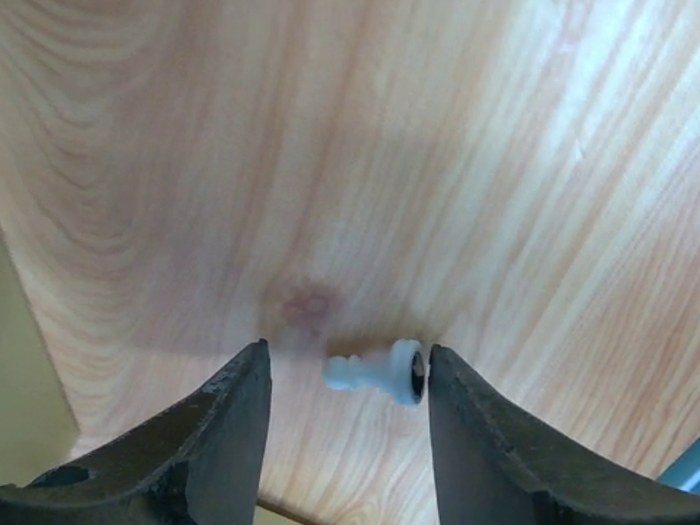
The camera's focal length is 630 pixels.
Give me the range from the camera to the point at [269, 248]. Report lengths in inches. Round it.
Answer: Roughly 5 in.
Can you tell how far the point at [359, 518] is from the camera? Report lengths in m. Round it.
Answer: 0.20 m.
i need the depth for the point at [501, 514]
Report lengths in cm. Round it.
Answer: Maybe 8 cm.
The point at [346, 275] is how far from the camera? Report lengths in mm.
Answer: I'd estimate 139 mm.
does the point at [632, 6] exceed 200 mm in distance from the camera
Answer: No.
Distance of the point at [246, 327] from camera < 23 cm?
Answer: Yes.
